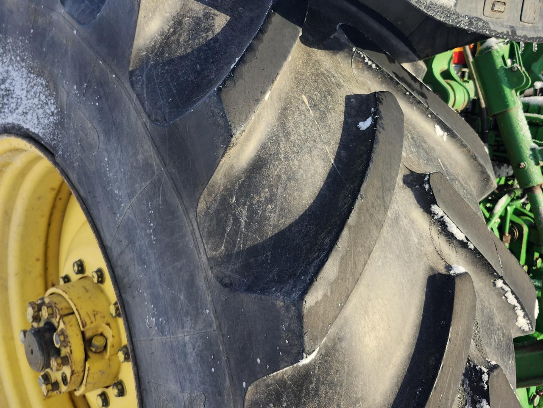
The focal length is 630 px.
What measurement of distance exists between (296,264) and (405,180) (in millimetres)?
216

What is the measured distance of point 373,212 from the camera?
75cm

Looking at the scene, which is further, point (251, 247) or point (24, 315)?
point (24, 315)

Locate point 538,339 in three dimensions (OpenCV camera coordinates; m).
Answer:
(0.62, 0.31, 1.47)

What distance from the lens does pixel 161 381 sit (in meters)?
0.89

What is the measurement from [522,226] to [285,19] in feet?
3.98

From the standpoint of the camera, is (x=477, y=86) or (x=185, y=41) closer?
(x=185, y=41)

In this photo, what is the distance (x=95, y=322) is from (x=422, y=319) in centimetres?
74

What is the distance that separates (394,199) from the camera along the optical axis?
2.68ft

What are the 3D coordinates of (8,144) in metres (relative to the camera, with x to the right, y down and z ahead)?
(-0.51, -0.12, 1.22)

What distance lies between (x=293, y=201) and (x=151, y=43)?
0.31m

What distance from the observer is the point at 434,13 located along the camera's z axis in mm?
785

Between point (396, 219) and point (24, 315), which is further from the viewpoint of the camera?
point (24, 315)

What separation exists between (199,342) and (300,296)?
0.19 metres

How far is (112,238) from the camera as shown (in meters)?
0.94

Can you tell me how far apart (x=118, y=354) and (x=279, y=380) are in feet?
2.11

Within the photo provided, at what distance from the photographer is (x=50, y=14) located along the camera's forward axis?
1033 mm

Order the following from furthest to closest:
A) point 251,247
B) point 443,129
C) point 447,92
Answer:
1. point 447,92
2. point 443,129
3. point 251,247

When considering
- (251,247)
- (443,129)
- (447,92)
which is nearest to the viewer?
(251,247)

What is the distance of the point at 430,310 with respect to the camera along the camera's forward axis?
80cm

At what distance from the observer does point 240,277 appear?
763mm

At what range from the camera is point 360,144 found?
2.60 ft

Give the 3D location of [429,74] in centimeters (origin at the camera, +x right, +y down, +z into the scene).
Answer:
(34, -28, 132)
